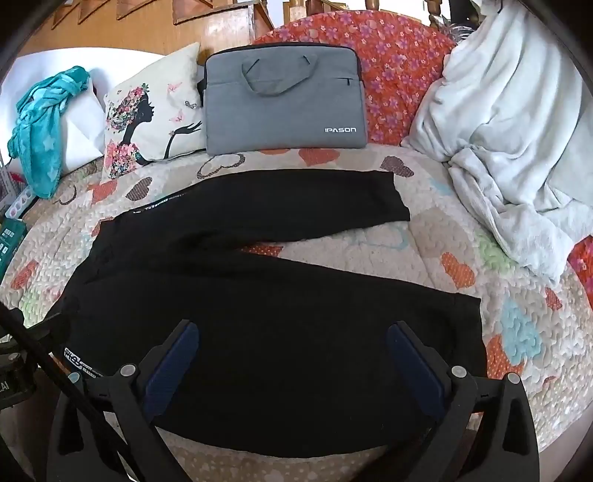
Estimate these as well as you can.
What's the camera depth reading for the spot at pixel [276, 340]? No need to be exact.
Around 181 millimetres
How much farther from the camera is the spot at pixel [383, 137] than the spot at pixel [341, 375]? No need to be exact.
Around 394 millimetres
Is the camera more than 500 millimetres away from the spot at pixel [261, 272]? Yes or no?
No
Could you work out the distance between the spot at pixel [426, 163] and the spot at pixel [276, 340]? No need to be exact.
Around 488 millimetres
